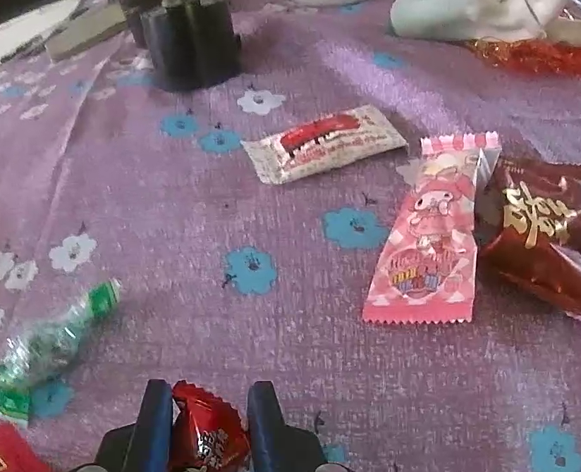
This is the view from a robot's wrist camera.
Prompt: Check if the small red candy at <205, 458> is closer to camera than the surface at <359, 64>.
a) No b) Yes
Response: b

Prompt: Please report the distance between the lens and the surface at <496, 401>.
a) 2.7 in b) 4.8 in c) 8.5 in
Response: b

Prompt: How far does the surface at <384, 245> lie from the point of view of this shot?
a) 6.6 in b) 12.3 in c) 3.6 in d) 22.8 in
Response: a

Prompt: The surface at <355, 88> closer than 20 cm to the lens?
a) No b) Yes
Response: a

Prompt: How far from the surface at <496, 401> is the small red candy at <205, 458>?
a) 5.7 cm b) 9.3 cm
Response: b

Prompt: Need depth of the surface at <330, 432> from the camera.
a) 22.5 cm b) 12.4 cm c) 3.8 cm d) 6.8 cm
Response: b

